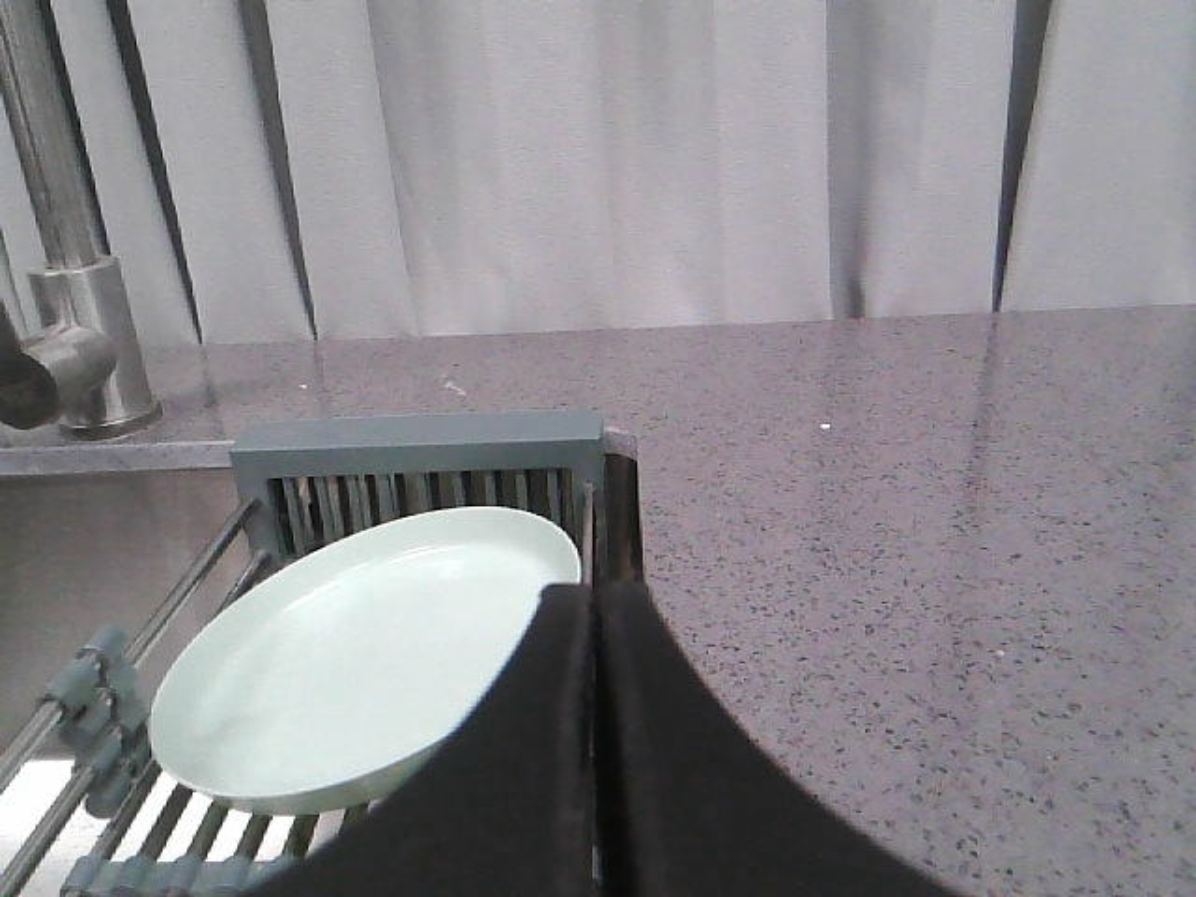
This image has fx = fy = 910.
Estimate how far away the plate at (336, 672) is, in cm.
39.8
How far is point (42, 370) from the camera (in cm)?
46.5
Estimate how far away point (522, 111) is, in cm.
60.5
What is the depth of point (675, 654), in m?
0.095
